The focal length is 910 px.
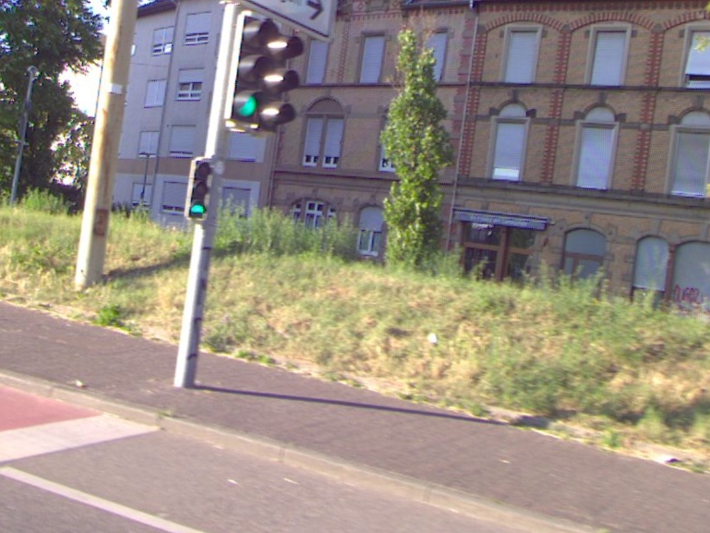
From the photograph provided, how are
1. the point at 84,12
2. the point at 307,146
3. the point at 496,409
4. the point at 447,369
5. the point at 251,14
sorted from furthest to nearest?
the point at 307,146, the point at 84,12, the point at 447,369, the point at 496,409, the point at 251,14

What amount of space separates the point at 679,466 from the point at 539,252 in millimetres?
26658

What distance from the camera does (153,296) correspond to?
10772 mm

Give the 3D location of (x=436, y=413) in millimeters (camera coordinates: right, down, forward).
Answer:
(666, 1198, 7942)

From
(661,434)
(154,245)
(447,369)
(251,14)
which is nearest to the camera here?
(251,14)

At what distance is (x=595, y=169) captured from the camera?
32964 mm

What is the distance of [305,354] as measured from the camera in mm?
9235

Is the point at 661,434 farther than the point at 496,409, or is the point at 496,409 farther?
the point at 496,409

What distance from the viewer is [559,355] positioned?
29.7 feet

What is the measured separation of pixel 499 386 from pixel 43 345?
426 centimetres

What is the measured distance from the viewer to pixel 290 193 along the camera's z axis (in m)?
39.6

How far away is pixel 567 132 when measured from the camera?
33287 millimetres

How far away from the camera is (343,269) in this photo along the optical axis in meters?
11.4

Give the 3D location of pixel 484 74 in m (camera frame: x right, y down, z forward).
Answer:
(4.74, -6.95, 34.67)

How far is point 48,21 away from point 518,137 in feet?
56.6

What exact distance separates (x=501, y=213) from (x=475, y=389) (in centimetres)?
2585

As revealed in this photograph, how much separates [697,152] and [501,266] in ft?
24.2

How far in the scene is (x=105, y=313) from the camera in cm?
1041

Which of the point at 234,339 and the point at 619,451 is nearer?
the point at 619,451

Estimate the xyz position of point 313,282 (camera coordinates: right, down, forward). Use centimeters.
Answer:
(-52, 18, 1102)

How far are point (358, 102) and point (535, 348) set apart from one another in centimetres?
2950

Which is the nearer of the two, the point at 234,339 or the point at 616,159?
the point at 234,339

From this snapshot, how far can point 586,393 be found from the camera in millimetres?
8399
